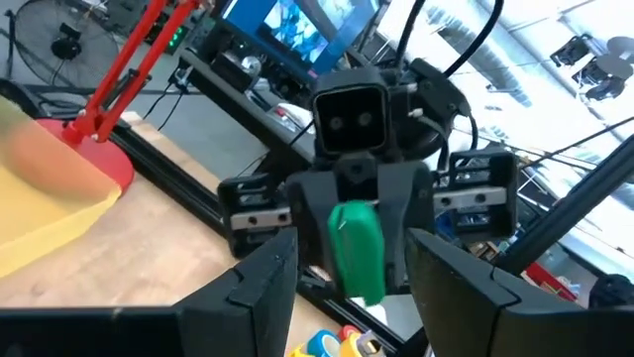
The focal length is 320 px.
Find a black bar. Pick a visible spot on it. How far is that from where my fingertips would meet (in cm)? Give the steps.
Where the fingertips would meet: pixel (349, 238), depth: about 11.0 cm
Black bar: pixel (606, 178), depth: about 50.8 cm
Ahead = object depth - fingertip depth = 50.8 - 11.0 = 39.8 cm
Right of the fingertips: about 44.9 cm
Down from the fingertips: about -2.5 cm
Distance = sqrt(ahead^2 + right^2 + down^2) = sqrt(39.8^2 + 44.9^2 + (-2.5)^2) = 60.1 cm
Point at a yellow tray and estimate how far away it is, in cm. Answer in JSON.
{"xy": [57, 193], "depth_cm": 38.1}
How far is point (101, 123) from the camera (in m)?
0.431
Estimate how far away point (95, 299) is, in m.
0.325
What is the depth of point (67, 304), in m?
0.304
